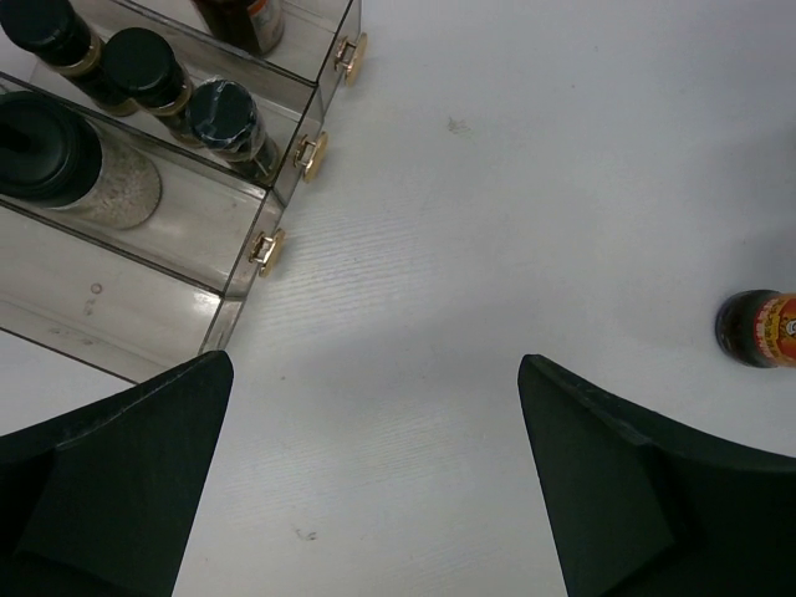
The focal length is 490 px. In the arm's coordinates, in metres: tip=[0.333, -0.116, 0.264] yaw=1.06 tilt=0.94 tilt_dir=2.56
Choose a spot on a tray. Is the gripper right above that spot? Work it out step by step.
Tray: pixel (236, 292)
Spot straight below the gripper: (356, 343)
Offset right in the image ≈ -0.088 m
Offset up in the image ≈ 0.037 m
Image right, in the arm's axes = (cos(yaw), sin(yaw)) = (cos(1.06), sin(1.06)) = (0.489, 0.872)
Image up, in the arm's axes = (-sin(yaw), cos(yaw)) = (-0.872, 0.489)
Move = offset right · image right + offset up · image up = -0.088 · (0.489, 0.872) + 0.037 · (-0.872, 0.489) = (-0.075, -0.059) m
Goal = tip + move = (0.333, -0.116) + (-0.075, -0.059) = (0.258, -0.175) m
Distance to move = √((-0.075)² + (-0.059)²) = 0.095 m
Lined up (within 0.02 m)? 0.095 ≥ 0.02, so no
